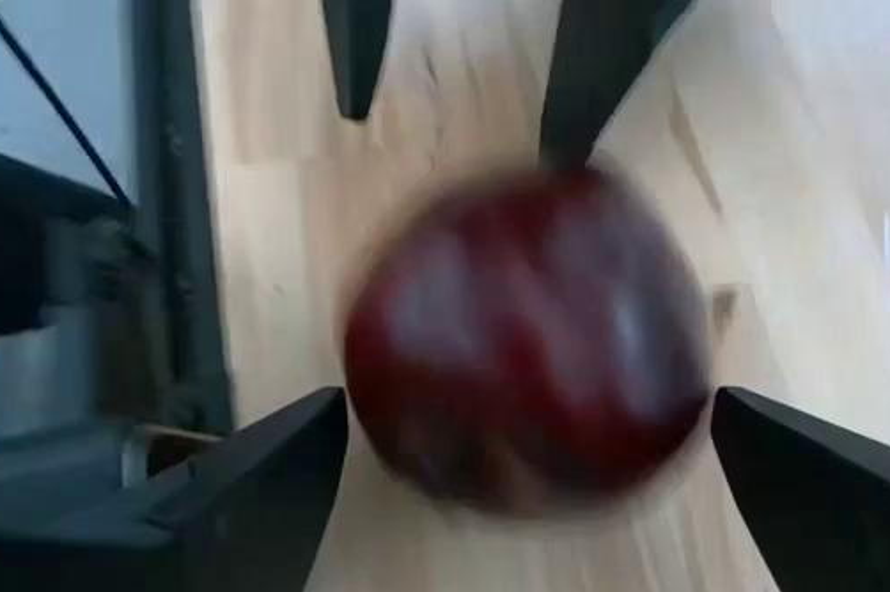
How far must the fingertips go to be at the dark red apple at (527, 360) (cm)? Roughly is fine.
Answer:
3
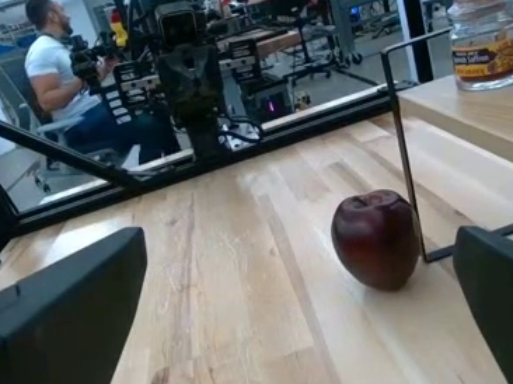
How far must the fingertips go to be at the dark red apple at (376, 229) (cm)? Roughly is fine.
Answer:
23
